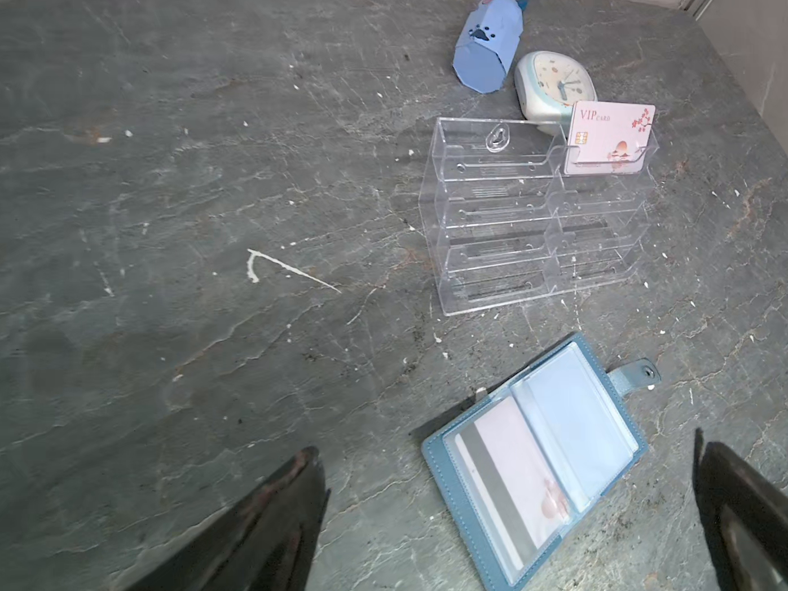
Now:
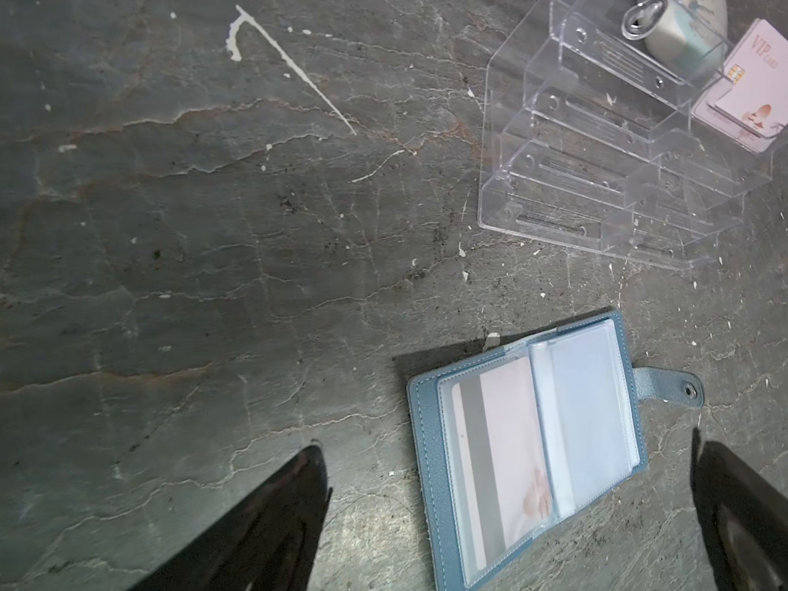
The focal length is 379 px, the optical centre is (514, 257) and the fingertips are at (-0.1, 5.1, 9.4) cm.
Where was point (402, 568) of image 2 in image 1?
[460, 588]
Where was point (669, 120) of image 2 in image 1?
[551, 185]
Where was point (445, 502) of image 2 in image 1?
[474, 524]
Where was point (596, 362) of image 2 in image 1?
[571, 379]
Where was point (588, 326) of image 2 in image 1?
[555, 355]
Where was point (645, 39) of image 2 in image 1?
[509, 144]
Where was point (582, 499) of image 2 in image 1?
[595, 493]
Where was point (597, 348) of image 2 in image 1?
[569, 369]
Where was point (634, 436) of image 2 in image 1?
[627, 428]
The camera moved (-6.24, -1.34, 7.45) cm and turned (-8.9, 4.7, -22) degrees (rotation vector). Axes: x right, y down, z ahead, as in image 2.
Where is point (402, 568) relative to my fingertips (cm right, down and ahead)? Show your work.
In image 1: (460, 588)
Lens distortion: small
Without the rotation = (460, 588) rotated by (8.9, -4.7, 22) degrees = (335, 460)
Parallax in y = 460 - 568 = -108 px
Pixels from centre = 460 - 257 = 203 px
Depth = (focal length · move down - pixels from centre · move ahead) / parallax = (379 · (-1.34) - 203 · 7.45) / (-108) = (-507.86 - 1512.35) / (-108) = -2020.21 / (-108) = 18.7 cm
Right of the camera ≈ -5.5 cm
Down from the camera ≈ 14.4 cm
From the fingertips = (right, down, depth) - fingertips = (-5.5, 14.4, 18.7) - (-0.1, 5.1, 9.4) = (-5.4, 9.3, 9.3) cm
Between the fingers? no
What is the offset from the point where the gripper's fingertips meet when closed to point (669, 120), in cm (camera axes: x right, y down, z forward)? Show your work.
In image 1: (551, 185)
Lens distortion: small
Without the rotation = (551, 185) rotated by (8.9, -4.7, 22) degrees = (558, 138)
Parallax in x = 558 - 669 = -111 px
Pixels from centre = 558 - 514 = 44 px
Depth = (focal length · move right - pixels from centre · move ahead) / parallax = (379 · (-6.24) - 44 · 7.45) / (-111) = (-2364.96 - 327.8) / (-111) = -2692.76 / (-111) = 24.3 cm
Right of the camera ≈ 9.9 cm
Down from the camera ≈ -8.2 cm
From the fingertips = (right, down, depth) - fingertips = (9.9, -8.2, 24.3) - (-0.1, 5.1, 9.4) = (10.0, -13.3, 14.9) cm
Between the fingers? no
